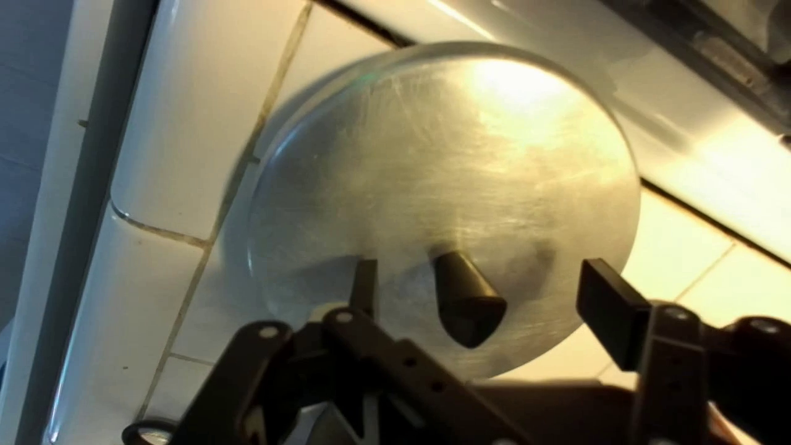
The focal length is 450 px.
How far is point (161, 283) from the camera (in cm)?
18.8
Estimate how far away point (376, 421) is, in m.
0.101
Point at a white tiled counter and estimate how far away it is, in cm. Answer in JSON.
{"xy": [186, 111], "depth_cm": 15.3}
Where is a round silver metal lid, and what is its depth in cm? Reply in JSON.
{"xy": [432, 167], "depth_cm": 15.1}
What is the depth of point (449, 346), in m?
0.197
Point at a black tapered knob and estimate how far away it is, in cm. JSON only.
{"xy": [467, 297], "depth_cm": 14.5}
